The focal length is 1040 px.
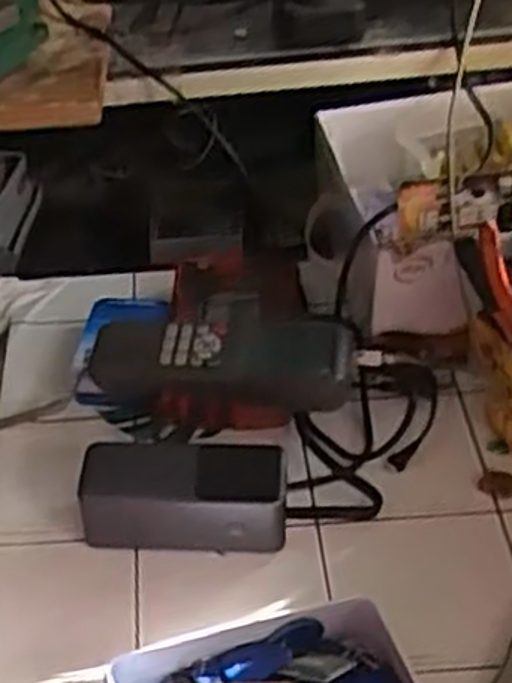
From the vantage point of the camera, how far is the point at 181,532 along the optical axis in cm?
63.8

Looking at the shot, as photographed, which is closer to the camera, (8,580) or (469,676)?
(469,676)

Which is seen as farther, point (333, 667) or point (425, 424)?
point (425, 424)

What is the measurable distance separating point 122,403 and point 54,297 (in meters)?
0.168

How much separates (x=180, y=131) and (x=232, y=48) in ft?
1.173

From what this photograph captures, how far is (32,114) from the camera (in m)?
0.785

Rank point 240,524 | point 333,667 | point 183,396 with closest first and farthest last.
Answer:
1. point 333,667
2. point 240,524
3. point 183,396

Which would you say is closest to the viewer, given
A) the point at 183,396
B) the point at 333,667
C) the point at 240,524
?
the point at 333,667

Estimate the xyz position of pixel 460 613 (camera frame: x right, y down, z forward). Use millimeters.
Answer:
(120, 159, 601)

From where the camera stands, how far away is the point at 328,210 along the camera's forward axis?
849mm

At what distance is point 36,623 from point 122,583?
5.8 cm

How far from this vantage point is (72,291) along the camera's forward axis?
87.2cm

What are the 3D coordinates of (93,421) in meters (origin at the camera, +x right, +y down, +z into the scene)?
(-0.118, 0.058, 0.746)

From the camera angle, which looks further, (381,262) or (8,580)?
(381,262)

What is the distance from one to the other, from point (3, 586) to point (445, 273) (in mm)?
362

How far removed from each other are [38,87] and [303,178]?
18.87 inches

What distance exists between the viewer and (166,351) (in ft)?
2.313

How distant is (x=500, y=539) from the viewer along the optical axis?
0.644 meters

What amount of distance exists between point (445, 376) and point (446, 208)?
0.377 feet

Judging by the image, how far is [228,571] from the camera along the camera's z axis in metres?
0.639

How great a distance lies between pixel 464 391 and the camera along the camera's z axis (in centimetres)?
74.3

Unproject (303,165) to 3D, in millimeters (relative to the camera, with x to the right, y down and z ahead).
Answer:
(51, -194, 1218)

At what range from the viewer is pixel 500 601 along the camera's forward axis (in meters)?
0.606
